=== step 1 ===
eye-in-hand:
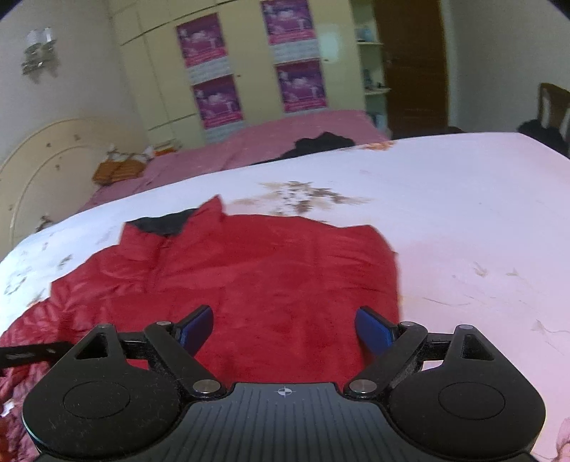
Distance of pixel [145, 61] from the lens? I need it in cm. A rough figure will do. 166 cm.
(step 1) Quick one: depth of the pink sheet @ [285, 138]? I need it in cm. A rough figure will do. 140 cm.
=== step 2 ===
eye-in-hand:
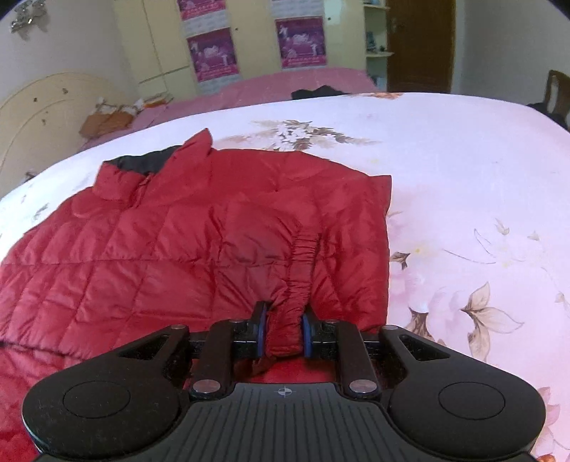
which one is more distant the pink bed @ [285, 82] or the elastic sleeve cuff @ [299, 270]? The pink bed.
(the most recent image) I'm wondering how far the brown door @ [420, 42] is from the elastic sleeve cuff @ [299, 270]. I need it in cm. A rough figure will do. 300 cm.
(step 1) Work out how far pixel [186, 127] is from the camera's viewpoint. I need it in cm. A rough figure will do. 212 cm.
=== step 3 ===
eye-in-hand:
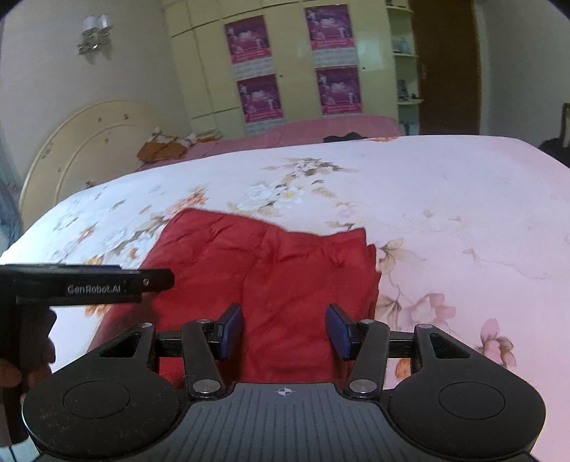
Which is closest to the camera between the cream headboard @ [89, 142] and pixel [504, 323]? Pixel [504, 323].
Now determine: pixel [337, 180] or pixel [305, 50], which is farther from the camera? Pixel [305, 50].
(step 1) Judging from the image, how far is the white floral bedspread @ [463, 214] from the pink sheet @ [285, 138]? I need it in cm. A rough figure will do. 126 cm.
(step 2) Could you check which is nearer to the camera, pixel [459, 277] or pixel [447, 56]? Pixel [459, 277].
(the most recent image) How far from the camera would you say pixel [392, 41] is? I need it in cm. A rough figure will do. 187 cm.
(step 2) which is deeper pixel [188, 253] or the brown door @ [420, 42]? The brown door @ [420, 42].
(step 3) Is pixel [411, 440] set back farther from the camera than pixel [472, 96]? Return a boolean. False
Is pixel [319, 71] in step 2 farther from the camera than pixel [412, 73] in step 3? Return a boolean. False
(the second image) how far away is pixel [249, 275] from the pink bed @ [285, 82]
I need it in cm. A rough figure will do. 156 cm.
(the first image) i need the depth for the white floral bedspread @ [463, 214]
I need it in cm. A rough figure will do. 30 cm.
